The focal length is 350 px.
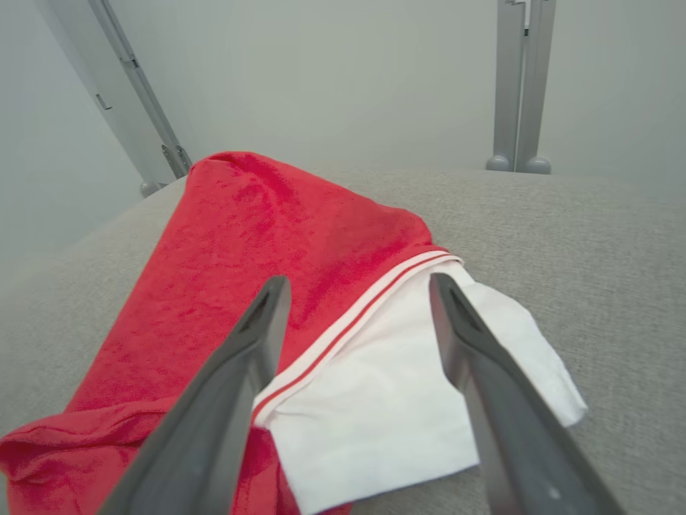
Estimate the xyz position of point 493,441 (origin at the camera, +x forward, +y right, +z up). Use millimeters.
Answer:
(62, 27, -33)

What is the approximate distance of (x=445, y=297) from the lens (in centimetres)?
9.5

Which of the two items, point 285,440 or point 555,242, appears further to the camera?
point 555,242

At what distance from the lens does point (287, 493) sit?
0.139 metres

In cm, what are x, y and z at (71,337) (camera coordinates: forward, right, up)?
(28.4, -22.2, -6.6)

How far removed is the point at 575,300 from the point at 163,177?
48.02 inches

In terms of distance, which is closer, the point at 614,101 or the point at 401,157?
the point at 614,101

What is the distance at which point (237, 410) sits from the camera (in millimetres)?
69

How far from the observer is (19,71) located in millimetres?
653

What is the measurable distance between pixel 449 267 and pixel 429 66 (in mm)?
503

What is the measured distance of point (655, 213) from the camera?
0.815ft

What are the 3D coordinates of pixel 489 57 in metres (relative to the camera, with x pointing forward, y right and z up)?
(0.535, 0.228, 0.309)

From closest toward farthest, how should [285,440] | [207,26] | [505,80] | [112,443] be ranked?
[285,440], [112,443], [505,80], [207,26]

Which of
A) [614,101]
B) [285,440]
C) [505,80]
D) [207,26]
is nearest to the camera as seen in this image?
[285,440]

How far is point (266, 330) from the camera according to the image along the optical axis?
86mm

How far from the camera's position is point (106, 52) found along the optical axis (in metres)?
0.915

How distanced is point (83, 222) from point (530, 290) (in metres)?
0.924

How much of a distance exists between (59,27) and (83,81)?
10.5 centimetres

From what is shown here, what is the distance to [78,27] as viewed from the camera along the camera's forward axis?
0.784m

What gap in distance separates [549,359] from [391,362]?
0.232 feet

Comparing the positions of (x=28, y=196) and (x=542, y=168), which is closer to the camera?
(x=542, y=168)

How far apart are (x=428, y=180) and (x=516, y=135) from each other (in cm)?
33.7

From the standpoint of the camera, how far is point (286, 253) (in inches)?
9.17
